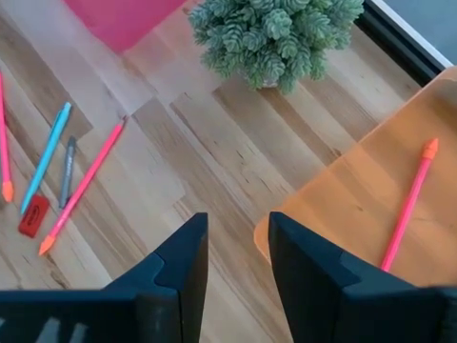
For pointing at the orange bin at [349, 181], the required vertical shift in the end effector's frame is down.
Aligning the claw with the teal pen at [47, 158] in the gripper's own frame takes 0.214 m to the left and 0.062 m down.
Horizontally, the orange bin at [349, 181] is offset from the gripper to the right.
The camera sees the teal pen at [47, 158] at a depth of 0.376 m.
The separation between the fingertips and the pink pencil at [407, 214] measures 0.290 m.
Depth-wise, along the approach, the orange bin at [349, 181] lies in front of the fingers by 0.218 m.
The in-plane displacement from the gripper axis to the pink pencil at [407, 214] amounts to 0.195 m to the right and 0.100 m down.
